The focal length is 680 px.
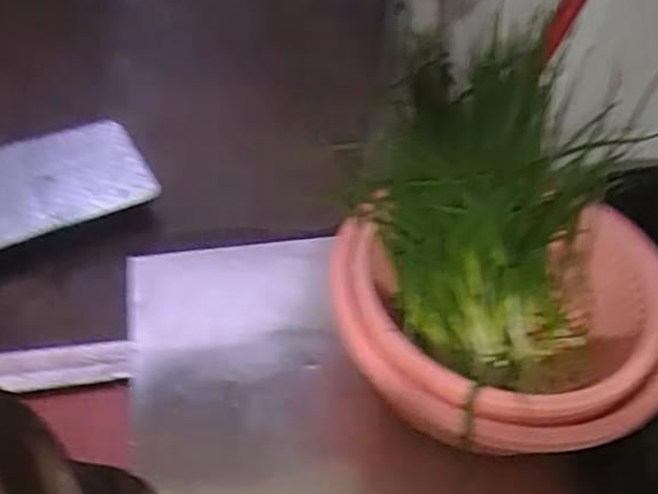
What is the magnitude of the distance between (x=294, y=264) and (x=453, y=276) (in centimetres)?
19.8

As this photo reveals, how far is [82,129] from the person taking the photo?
2551mm

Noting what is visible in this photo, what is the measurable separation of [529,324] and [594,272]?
7.4cm

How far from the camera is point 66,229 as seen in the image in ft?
6.92

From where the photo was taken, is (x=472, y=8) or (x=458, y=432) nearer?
(x=458, y=432)

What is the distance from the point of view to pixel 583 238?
0.62 meters

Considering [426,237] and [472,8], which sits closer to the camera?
[426,237]

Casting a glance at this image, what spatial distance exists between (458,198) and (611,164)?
16.4 centimetres

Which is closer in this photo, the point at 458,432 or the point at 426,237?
the point at 458,432

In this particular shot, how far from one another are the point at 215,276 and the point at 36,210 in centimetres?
158.7

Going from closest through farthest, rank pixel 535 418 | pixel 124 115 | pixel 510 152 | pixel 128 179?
pixel 535 418, pixel 510 152, pixel 128 179, pixel 124 115

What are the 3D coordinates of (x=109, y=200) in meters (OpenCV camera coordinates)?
(-0.696, -0.147, 2.133)

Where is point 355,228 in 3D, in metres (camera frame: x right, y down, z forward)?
(0.024, -0.017, 0.624)

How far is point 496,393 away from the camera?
49.1 centimetres

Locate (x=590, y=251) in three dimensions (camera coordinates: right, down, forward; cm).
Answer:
(23.7, 0.4, 62.3)

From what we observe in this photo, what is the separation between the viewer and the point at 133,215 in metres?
2.07

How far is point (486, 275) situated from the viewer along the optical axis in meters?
0.60

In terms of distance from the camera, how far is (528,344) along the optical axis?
61.4 cm

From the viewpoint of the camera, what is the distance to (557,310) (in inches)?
25.51

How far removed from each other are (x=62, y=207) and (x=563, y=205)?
1.84m

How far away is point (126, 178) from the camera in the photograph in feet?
7.71

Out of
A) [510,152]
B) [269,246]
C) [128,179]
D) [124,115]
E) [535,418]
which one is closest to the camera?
[535,418]

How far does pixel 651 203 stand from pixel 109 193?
1.80 m
